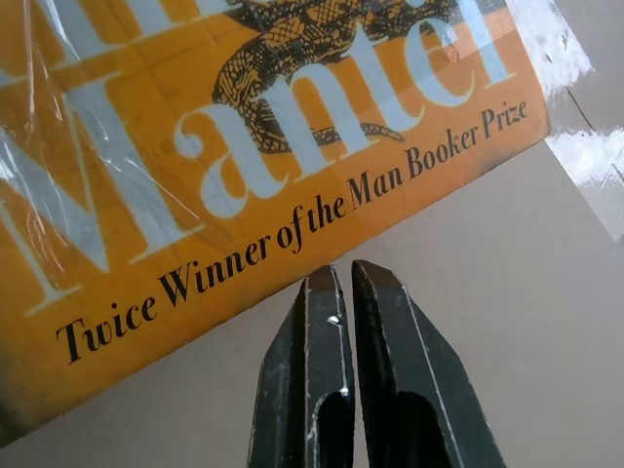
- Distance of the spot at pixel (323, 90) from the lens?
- 99 mm.
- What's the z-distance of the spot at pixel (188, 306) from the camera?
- 88 mm.
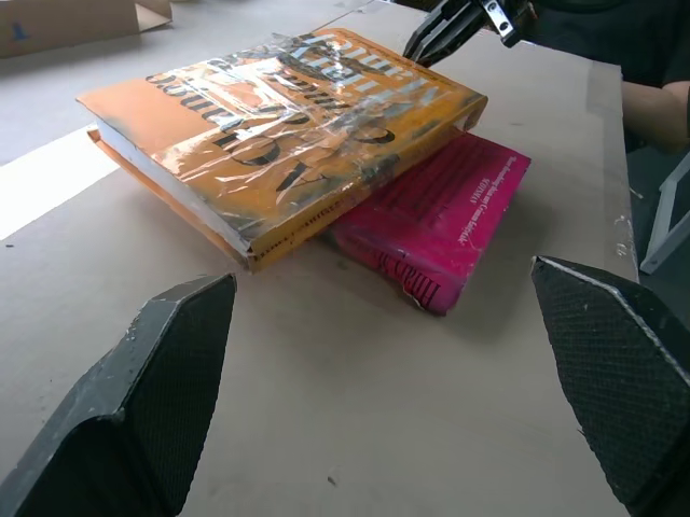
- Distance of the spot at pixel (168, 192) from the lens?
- 211 mm.
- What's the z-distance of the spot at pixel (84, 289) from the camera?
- 206 mm.
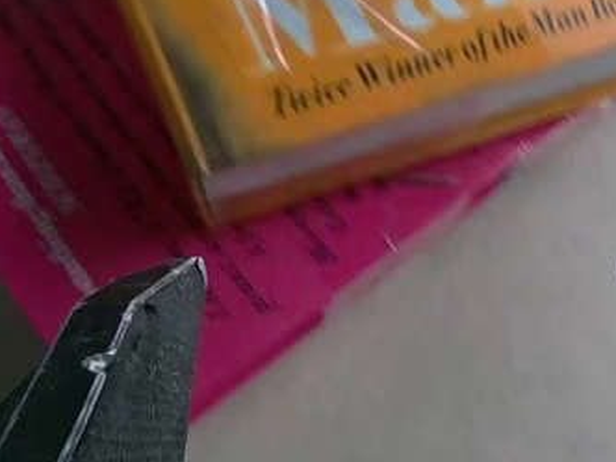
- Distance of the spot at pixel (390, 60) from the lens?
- 151 mm.
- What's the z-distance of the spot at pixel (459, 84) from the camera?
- 152 mm.
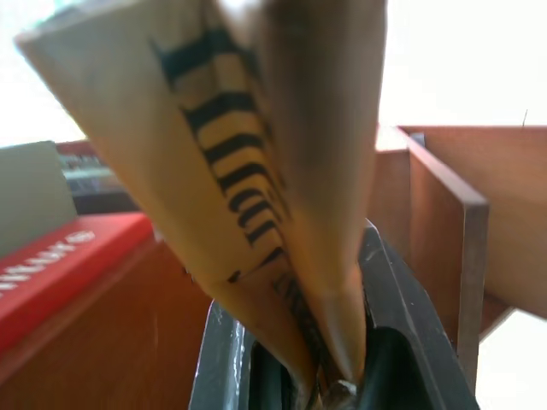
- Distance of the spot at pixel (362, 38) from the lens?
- 39 mm.
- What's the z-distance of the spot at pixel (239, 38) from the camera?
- 39 mm.
